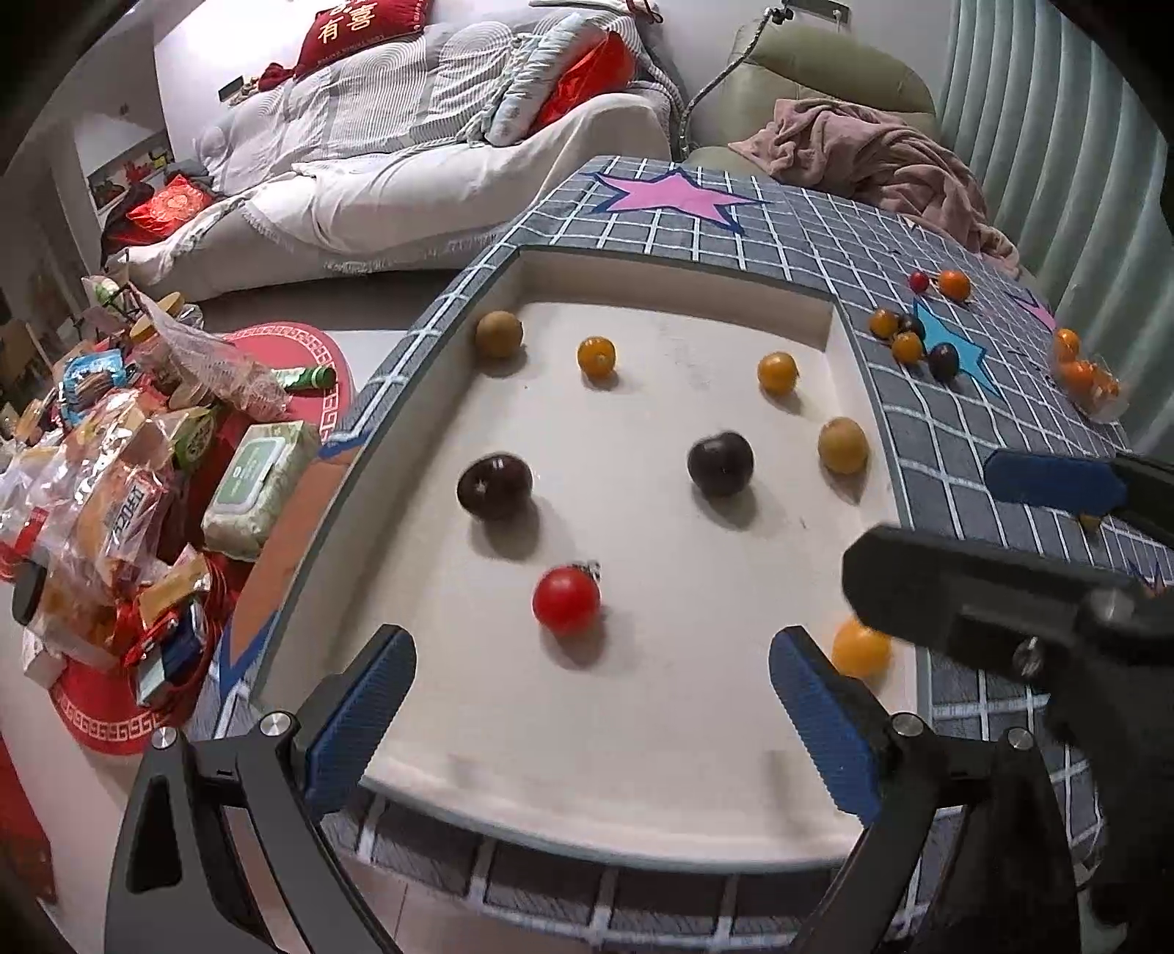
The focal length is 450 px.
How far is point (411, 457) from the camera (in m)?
0.18
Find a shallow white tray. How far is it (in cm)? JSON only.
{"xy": [646, 740], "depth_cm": 13.0}
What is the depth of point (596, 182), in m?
0.43
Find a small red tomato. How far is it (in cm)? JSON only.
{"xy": [564, 594], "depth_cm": 13.9}
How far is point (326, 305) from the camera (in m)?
1.26
